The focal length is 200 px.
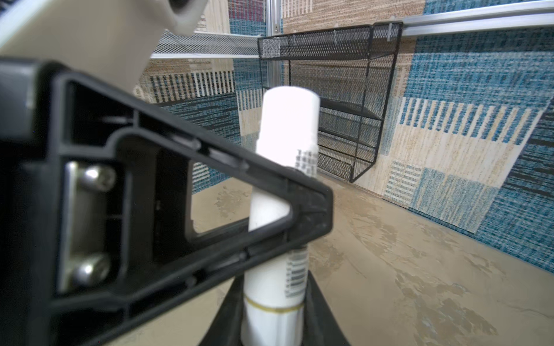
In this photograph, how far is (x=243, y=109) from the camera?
70.1 centimetres

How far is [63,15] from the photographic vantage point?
60 mm

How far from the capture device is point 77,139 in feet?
0.149

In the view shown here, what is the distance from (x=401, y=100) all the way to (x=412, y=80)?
0.044 metres

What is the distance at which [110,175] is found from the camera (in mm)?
50

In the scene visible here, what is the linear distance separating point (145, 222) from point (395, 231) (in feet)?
1.673

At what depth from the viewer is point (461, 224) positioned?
468 mm

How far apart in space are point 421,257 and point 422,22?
16.43 inches

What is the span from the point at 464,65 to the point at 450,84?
0.034 m

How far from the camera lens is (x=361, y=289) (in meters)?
0.342

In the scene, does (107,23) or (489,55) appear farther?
(489,55)

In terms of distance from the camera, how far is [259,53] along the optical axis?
561 mm

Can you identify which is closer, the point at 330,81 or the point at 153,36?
the point at 153,36

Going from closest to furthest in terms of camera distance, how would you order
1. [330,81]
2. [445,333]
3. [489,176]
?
[445,333]
[489,176]
[330,81]

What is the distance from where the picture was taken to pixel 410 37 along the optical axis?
428 mm

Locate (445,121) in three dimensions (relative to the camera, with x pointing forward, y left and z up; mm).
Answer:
(436, -365, 104)

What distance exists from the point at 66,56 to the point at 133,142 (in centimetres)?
4.5

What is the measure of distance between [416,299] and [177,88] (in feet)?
2.222

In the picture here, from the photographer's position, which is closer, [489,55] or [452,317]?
[452,317]

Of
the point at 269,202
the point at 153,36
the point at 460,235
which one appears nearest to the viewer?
the point at 269,202

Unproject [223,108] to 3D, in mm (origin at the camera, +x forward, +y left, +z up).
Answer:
(644, 177, 197)

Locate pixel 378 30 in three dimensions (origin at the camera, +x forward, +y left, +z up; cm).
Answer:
(41.4, -21.0, 27.7)

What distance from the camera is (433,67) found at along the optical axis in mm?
421
